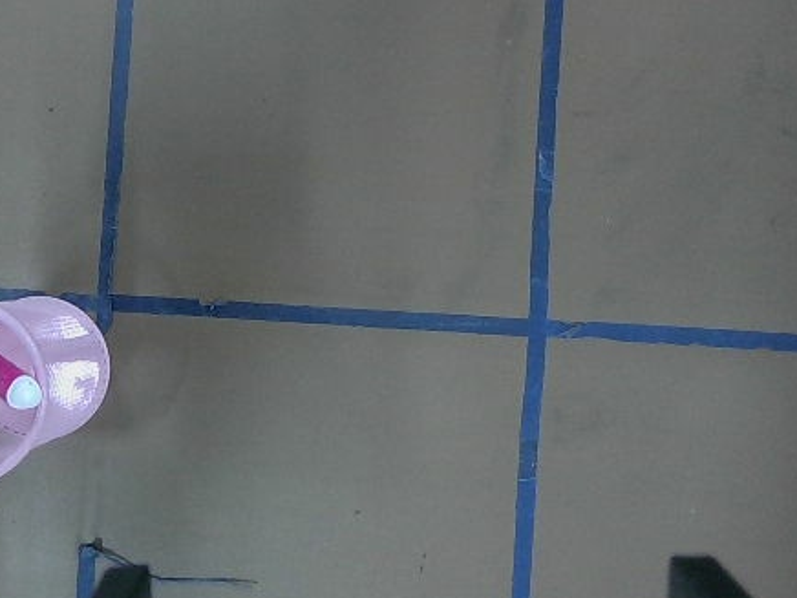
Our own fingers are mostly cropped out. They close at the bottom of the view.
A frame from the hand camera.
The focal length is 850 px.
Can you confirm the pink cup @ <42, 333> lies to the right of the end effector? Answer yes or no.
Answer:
no
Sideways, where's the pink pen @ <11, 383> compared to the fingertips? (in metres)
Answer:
left: 0.161 m
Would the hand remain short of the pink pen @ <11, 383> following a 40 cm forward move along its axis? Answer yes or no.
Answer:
no
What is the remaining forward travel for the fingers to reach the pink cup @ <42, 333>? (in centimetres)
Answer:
25.8 cm
